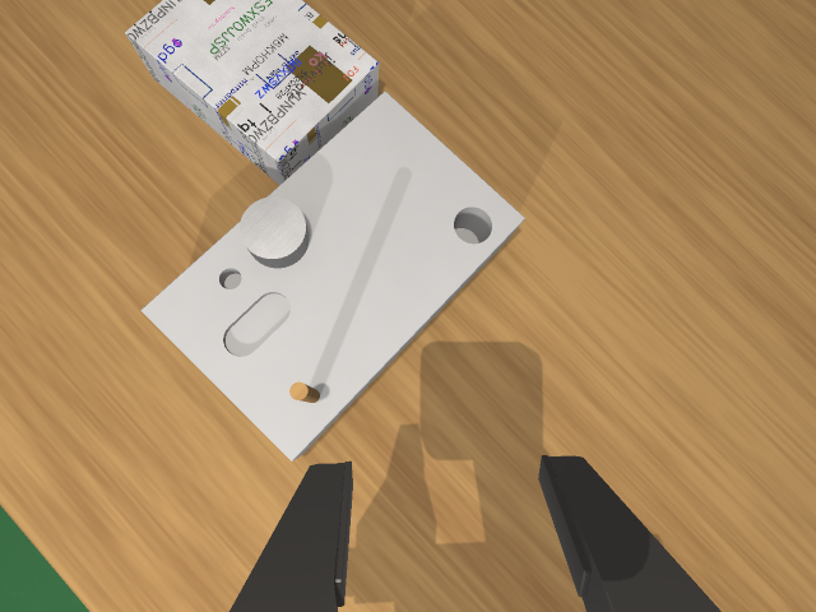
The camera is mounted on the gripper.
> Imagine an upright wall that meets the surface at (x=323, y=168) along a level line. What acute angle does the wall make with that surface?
90°
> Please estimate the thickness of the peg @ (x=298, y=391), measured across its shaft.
0.3in
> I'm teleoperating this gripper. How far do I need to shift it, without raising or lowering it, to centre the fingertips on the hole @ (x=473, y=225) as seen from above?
5.2in
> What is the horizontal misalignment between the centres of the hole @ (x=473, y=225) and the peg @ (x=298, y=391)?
5.5in
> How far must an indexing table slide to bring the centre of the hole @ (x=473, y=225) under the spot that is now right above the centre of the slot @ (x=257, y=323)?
5.5in
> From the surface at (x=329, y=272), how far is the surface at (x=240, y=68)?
5.6in
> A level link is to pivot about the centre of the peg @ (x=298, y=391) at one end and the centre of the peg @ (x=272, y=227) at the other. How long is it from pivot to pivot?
3.7in
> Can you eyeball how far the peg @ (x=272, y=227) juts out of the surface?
0.8in
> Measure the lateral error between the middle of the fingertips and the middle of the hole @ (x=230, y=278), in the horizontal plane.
5.1in
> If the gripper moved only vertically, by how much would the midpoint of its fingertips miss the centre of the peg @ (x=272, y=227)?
5.2in
